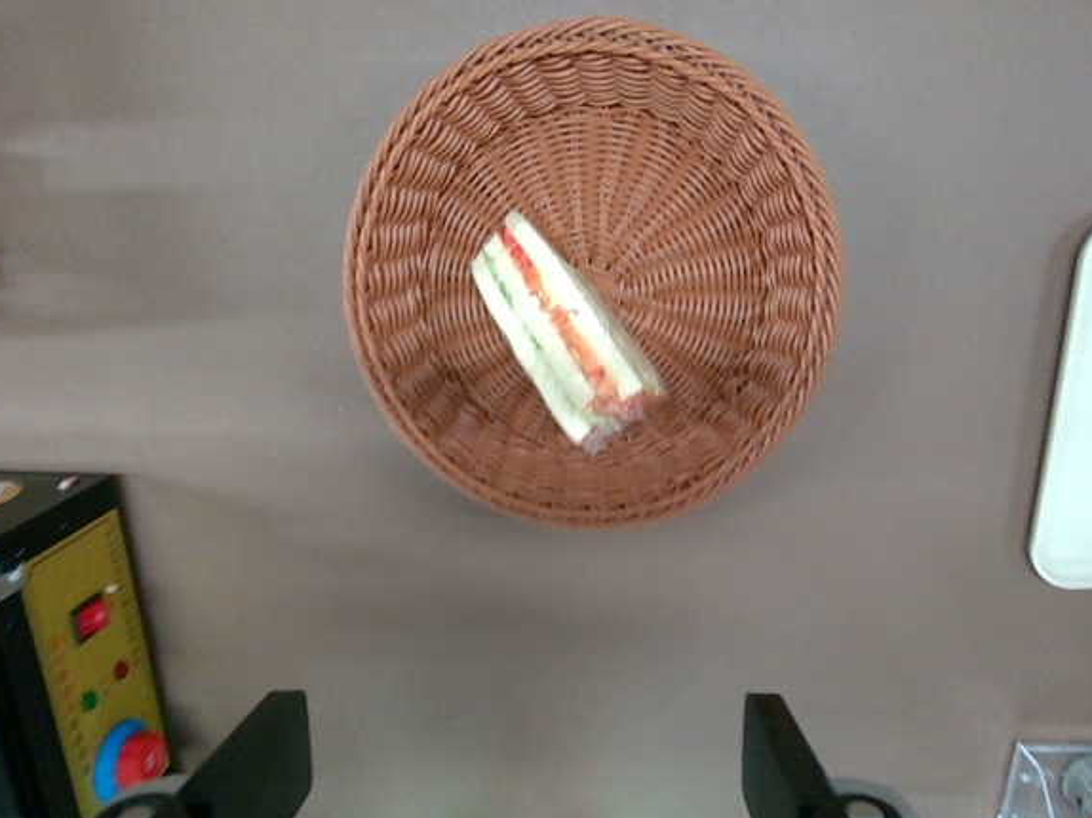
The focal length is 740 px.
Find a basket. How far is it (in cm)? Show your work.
Pixel: (735, 189)
Edge pixels: (415, 451), (772, 95)
Span in pixels = √((772 - 415)² + (451 - 95)²) = 504 px
True span ≈ 29.3 cm
Depth = focal length · true span / span in pixels = 740 · 29.3 / 504 = 43.0 cm
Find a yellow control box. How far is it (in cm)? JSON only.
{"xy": [88, 647], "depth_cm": 50.2}
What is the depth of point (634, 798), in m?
0.625
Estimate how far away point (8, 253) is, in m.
0.489
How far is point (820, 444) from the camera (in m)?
0.518
